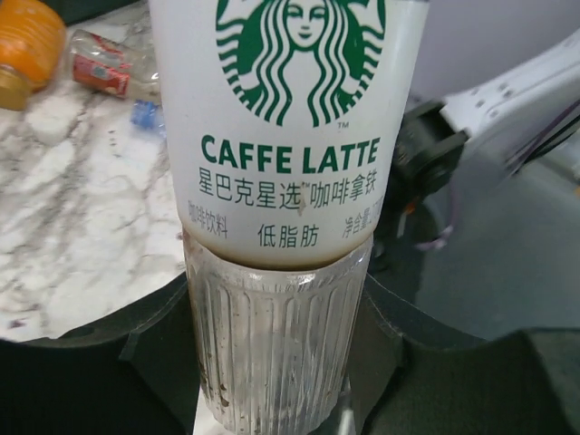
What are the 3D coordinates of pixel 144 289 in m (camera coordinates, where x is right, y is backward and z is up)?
(-0.138, -0.328, -0.063)

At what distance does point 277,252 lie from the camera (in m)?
0.07

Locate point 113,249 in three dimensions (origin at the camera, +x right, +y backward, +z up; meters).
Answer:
(-0.171, -0.337, -0.026)

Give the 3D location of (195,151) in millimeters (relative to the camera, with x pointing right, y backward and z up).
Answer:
(-18, -66, 13)

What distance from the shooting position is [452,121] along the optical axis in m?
0.38

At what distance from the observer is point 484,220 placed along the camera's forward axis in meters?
0.57

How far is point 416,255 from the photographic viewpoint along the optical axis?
18.73 inches

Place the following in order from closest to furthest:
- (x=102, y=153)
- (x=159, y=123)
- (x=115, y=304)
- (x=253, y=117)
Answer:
(x=253, y=117)
(x=115, y=304)
(x=102, y=153)
(x=159, y=123)

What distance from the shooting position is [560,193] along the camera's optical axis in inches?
28.34

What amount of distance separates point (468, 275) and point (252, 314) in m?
0.48

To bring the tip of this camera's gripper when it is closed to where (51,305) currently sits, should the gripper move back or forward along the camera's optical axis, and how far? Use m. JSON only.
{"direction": "forward", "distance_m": 0.144}

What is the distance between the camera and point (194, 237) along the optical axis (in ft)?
0.26

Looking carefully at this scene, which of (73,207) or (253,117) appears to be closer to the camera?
(253,117)

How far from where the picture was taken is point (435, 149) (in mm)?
372

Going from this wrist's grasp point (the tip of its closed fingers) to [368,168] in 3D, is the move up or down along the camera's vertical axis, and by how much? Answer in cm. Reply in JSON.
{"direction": "up", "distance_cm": 2.9}

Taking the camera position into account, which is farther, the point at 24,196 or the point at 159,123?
the point at 159,123

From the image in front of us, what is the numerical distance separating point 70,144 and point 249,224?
1.295 feet

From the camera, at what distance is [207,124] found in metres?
0.06

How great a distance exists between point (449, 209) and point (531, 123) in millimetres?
263

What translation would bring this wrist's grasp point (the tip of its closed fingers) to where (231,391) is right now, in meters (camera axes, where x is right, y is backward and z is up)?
(-0.011, 0.046, -0.031)

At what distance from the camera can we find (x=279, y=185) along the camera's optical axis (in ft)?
0.22

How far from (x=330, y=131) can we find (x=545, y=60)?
44.3 cm

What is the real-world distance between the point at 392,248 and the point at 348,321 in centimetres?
38.3

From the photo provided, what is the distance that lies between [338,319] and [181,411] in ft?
0.18

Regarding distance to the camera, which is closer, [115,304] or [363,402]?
[363,402]

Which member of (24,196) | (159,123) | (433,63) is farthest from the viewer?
(433,63)

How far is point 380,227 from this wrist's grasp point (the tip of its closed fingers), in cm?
34.6
